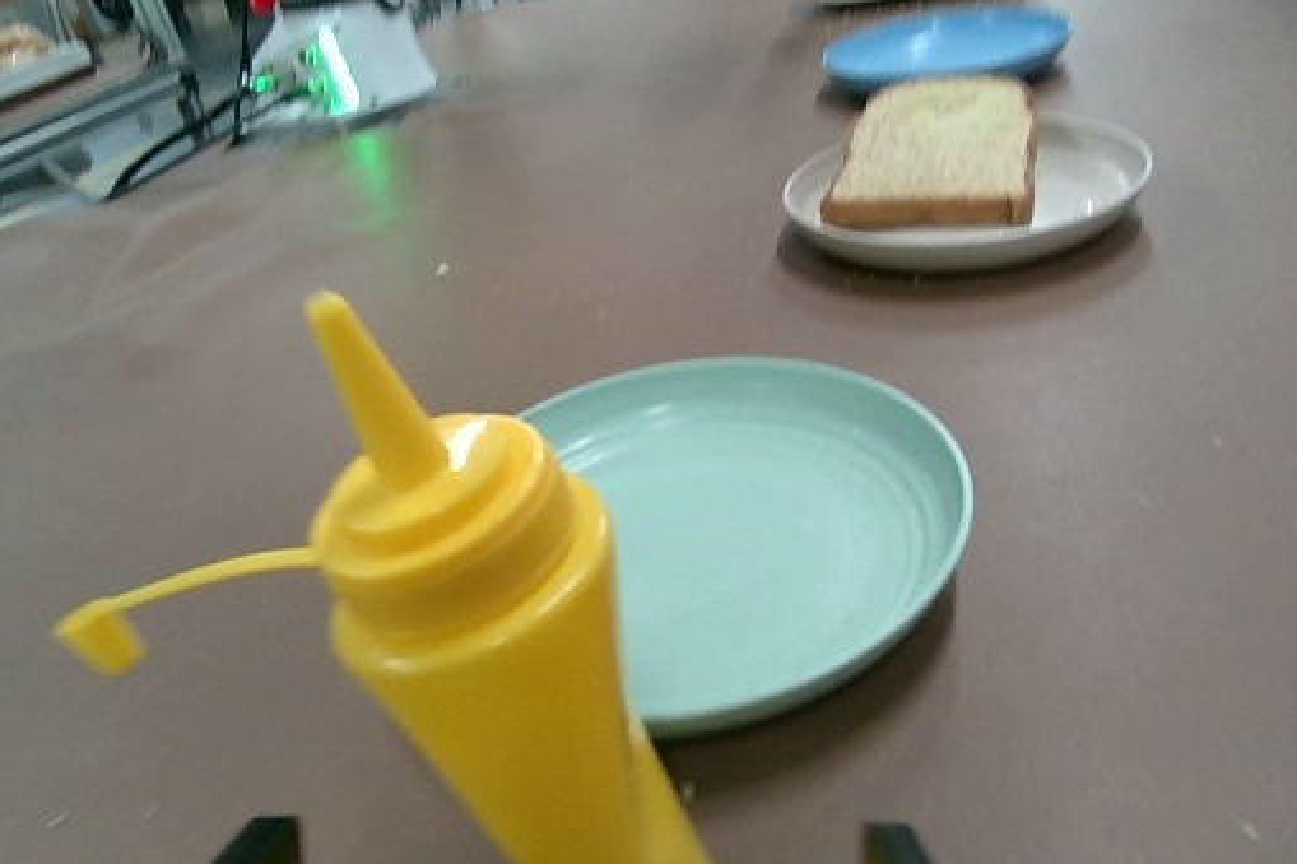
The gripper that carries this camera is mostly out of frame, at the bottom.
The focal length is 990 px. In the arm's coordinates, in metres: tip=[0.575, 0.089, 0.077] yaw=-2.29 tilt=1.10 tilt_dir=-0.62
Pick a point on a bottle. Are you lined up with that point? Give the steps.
Bottle: pixel (508, 709)
Going straight down, the gripper lands at: (591, 845)
Error right in the image ≈ -0.005 m
Error up in the image ≈ 0.000 m
Image right, in the arm's axes = (cos(yaw), sin(yaw)) = (cos(-2.29), sin(-2.29)) = (-0.659, -0.752)
Image up, in the arm's axes = (-sin(yaw), cos(yaw)) = (0.752, -0.659)
Move = error right * image right + error up * image up = -0.005 * (-0.659, -0.752) + 0.000 * (0.752, -0.659) = (0.003, 0.004) m
New position = tip + move = (0.575, 0.089) + (0.003, 0.004) = (0.578, 0.093) m
Length of the move = sqrt(0.003^2 + 0.004^2) = 0.005 m
Lined up (within 0.02 m)? 0.005 < 0.02, so yes
